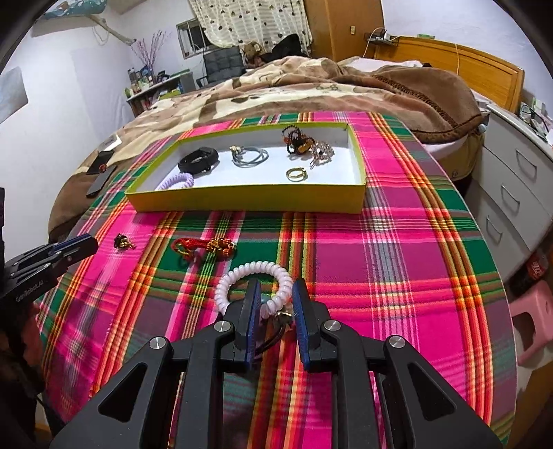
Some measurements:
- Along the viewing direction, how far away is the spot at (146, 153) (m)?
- 0.404 meters.
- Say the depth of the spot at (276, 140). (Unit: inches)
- 11.6 inches.
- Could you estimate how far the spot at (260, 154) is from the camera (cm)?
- 26.9 centimeters.
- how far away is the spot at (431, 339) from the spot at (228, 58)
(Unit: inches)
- 107.9 inches.
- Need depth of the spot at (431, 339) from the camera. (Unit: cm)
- 10.1 centimeters.
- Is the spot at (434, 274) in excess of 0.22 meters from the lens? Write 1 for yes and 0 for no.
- 0
